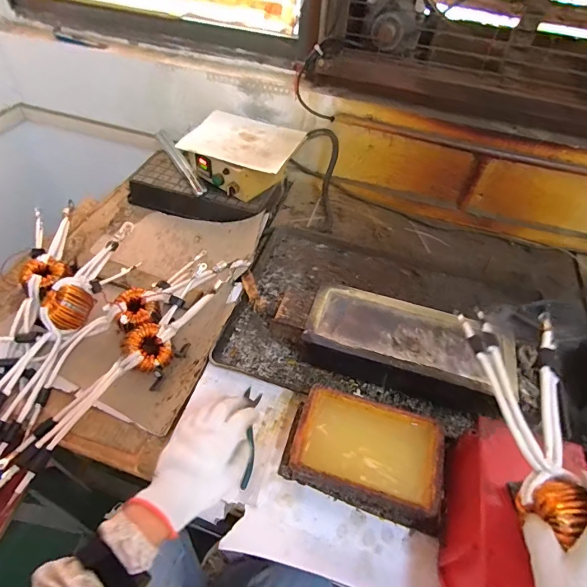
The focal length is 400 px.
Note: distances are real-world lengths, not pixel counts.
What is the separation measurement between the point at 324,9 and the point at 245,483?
0.91 m

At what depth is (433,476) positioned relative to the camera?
1.756 ft

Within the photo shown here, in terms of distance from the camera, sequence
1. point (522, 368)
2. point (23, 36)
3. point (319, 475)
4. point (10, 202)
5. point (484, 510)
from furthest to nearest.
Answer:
point (10, 202) → point (23, 36) → point (522, 368) → point (319, 475) → point (484, 510)

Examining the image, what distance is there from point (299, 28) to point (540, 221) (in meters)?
0.77

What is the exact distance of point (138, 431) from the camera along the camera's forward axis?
25.49 inches

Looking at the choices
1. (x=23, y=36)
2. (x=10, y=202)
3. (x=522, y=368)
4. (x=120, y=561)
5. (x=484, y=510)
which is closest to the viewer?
(x=120, y=561)

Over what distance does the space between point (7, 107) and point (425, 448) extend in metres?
1.52

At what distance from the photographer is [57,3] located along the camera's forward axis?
1.09 m

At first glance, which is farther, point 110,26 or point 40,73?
point 40,73

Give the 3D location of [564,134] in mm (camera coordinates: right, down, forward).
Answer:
(592, -349, 867)

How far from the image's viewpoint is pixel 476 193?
38.99 inches

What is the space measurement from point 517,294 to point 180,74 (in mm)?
992

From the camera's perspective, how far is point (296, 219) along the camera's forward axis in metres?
1.00

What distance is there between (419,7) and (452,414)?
0.87 m

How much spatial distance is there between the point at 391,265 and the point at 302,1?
63.3cm

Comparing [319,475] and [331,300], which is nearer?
[319,475]

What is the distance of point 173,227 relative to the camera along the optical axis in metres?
0.96

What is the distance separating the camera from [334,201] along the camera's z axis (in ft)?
3.40

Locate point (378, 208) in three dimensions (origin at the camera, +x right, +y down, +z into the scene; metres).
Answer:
(0.232, -0.230, 1.076)

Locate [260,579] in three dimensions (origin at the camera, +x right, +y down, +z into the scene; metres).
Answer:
(-0.051, 0.436, 0.603)

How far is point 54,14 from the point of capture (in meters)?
1.11

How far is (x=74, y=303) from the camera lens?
720mm

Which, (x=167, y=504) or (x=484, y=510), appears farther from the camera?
(x=484, y=510)
